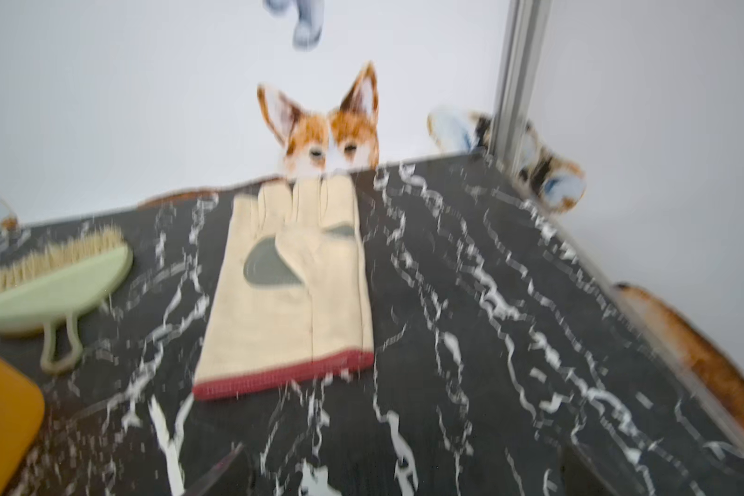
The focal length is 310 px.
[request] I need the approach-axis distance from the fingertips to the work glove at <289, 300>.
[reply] 17.4 cm
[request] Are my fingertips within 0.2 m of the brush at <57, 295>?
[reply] No
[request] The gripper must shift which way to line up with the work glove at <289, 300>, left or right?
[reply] Left
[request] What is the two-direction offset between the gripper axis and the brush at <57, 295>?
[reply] Left: 32.3 cm / down: 4.9 cm
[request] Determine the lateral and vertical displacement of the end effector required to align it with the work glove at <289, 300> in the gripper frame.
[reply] Left: 10.6 cm / down: 4.7 cm
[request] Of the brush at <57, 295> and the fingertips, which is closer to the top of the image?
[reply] The brush at <57, 295>
